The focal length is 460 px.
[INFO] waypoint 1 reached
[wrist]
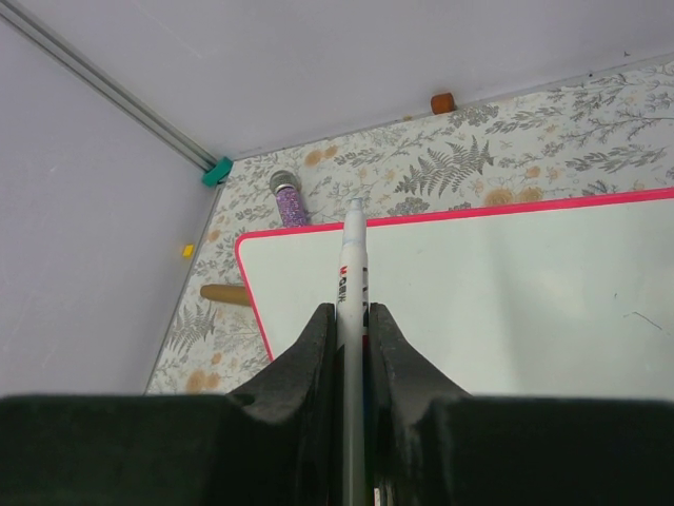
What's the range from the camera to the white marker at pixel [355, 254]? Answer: 14.5cm
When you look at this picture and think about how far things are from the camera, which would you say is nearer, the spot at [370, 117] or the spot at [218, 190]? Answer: The spot at [370, 117]
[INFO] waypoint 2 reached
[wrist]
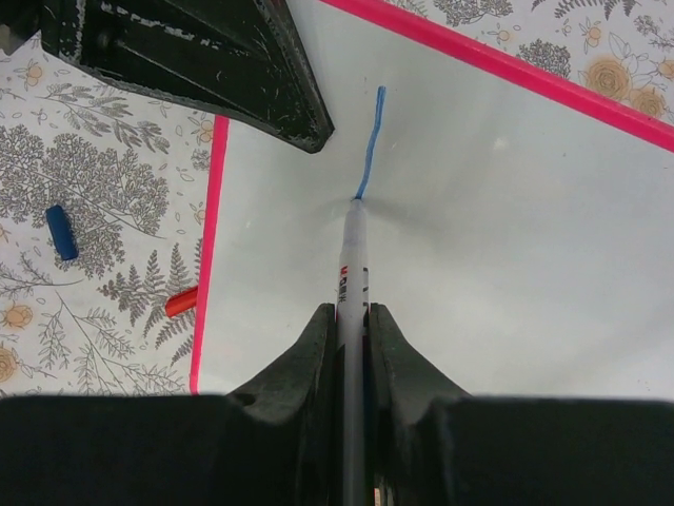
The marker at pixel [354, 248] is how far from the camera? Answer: 15.4cm
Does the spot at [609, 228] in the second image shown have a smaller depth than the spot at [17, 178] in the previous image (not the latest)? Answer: Yes
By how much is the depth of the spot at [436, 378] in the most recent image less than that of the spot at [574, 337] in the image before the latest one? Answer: 23.8cm
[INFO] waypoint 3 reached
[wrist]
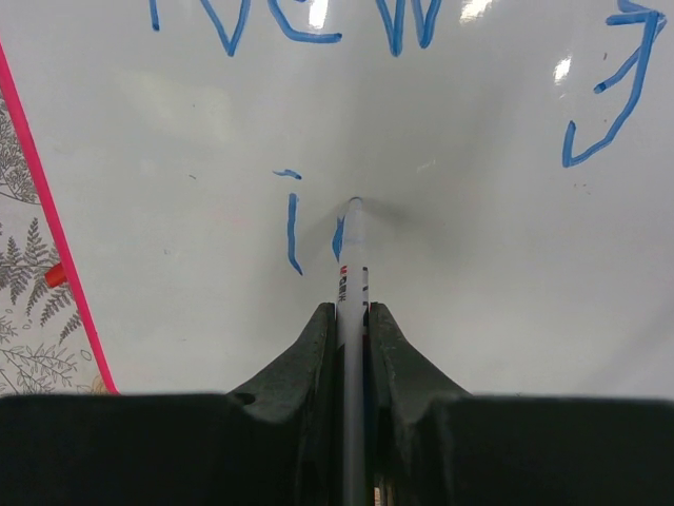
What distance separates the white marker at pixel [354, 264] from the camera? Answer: 14.4cm
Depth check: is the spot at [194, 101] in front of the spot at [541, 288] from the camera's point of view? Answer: Yes
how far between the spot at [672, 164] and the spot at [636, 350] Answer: 10.0cm
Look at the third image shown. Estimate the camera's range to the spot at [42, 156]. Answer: 18.2cm
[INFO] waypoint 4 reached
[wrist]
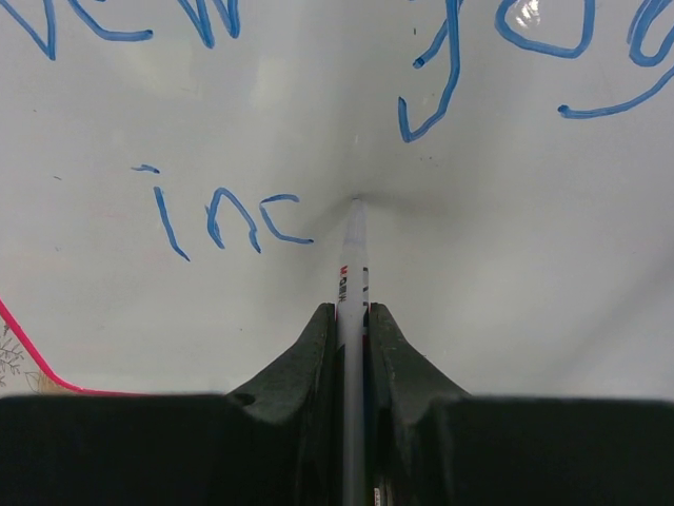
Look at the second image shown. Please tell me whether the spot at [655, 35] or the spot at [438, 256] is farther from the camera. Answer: The spot at [655, 35]
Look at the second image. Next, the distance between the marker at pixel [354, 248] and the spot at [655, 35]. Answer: 40.4cm
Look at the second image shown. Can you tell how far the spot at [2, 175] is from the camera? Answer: 36.6cm
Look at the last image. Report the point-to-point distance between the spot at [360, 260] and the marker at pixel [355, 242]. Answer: 1.1cm
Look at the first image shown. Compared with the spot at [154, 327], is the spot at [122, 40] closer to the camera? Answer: Yes
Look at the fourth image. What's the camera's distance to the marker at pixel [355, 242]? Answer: 15.7cm
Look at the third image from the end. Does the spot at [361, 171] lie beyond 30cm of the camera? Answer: No
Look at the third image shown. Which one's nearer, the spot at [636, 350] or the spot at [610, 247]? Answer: The spot at [610, 247]
